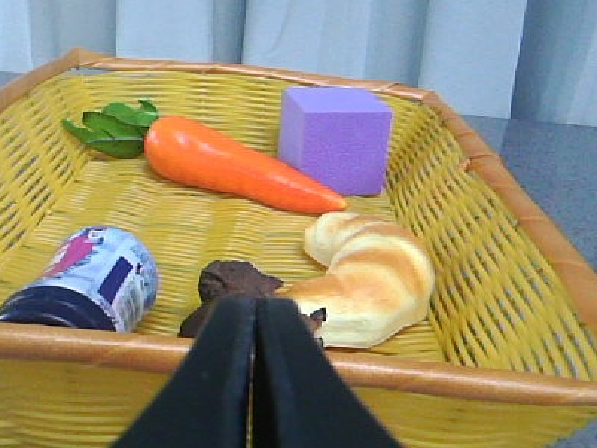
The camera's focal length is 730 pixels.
Give me the range from the camera to the small jar near x=87, y=282. Give it in cm. -> About 26.5cm from the camera.
Where along the depth axis is the croissant near x=369, y=274, counting from the camera in cm? -> 32.7cm from the camera.
Give me the range from the camera to the point at x=124, y=42. Give it in cm. -> Somewhere near 73.0cm.
